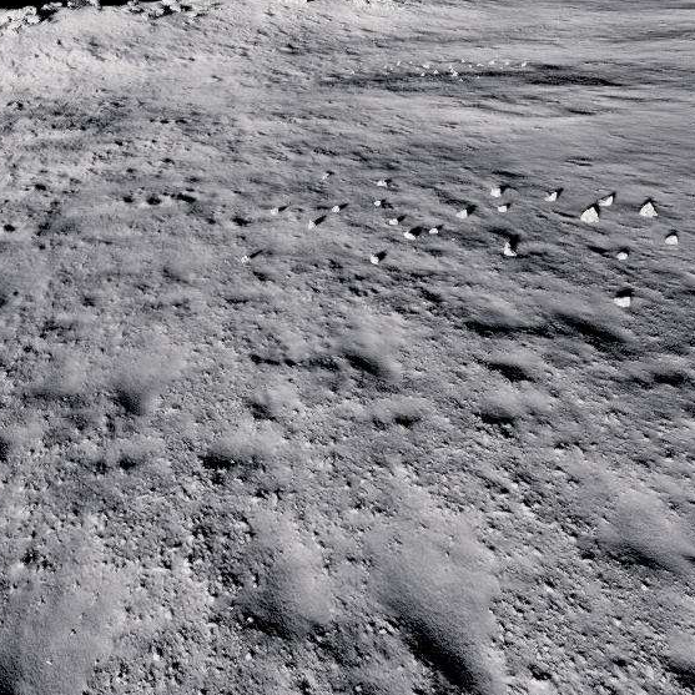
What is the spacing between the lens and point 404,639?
3957 mm

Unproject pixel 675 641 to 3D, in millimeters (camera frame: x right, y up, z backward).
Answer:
(3119, -2802, -3799)

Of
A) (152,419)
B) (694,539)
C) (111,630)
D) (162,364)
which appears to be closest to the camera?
(111,630)

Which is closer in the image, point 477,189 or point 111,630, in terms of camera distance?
point 111,630

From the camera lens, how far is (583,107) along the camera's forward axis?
60.7 feet

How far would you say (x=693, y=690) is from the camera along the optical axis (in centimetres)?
353

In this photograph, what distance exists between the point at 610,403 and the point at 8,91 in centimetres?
4372

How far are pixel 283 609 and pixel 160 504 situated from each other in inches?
86.6

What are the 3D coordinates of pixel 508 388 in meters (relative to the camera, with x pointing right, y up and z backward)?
(2.53, -0.65, -6.32)

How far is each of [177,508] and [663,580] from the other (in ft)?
18.5

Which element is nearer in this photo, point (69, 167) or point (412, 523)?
point (412, 523)

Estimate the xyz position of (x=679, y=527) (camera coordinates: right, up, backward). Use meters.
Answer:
(3.79, -2.05, -4.58)

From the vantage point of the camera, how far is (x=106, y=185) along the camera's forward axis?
15138 millimetres

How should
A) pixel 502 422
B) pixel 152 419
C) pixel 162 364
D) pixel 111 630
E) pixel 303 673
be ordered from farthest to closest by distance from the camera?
pixel 162 364 > pixel 152 419 > pixel 502 422 > pixel 111 630 > pixel 303 673

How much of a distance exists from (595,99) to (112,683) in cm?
2598

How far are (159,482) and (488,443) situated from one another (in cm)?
464

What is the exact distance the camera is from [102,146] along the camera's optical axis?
19.0 meters

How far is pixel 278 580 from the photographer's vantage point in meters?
4.44

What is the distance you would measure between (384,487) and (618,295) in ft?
20.5

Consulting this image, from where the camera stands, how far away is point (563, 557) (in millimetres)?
4426

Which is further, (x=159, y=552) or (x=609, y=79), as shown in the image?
(x=609, y=79)

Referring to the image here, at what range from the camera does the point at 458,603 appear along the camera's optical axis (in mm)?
4161

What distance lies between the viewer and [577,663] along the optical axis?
3727 mm
